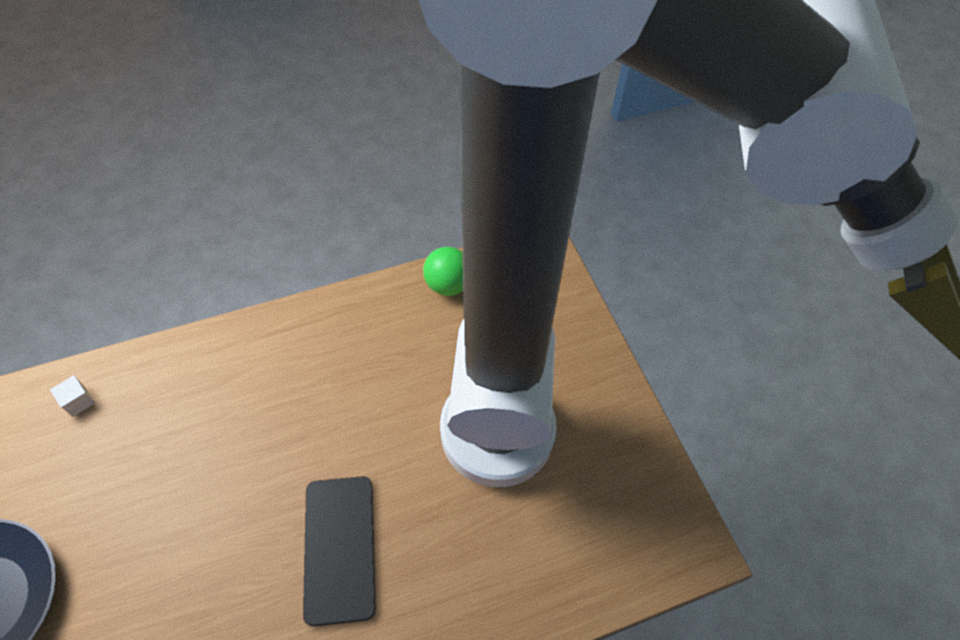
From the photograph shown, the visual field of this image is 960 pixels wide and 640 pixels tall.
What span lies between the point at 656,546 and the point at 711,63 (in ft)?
1.92

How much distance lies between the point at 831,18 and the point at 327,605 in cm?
71.1

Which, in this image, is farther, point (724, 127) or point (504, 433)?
point (724, 127)

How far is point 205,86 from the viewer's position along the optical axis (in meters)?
2.38

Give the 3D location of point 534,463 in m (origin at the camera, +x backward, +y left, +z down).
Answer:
(-0.827, -0.064, 0.167)

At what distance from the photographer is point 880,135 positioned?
468 millimetres

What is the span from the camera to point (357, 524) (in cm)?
81.2

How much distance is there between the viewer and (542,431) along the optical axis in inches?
28.29

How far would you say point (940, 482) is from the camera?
170.3 centimetres

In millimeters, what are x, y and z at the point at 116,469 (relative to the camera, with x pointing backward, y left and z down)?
(-848, 435, 179)

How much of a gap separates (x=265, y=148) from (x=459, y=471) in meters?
1.69

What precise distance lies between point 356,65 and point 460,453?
6.426 feet

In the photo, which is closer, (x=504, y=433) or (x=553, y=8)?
(x=553, y=8)

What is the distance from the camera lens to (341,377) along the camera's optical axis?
0.92 meters

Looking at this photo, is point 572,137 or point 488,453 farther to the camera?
point 488,453

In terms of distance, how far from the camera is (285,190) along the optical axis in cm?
214.3

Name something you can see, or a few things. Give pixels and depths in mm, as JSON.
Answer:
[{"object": "phone", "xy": [339, 552], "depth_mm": 795}]

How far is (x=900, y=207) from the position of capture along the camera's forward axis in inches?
20.54
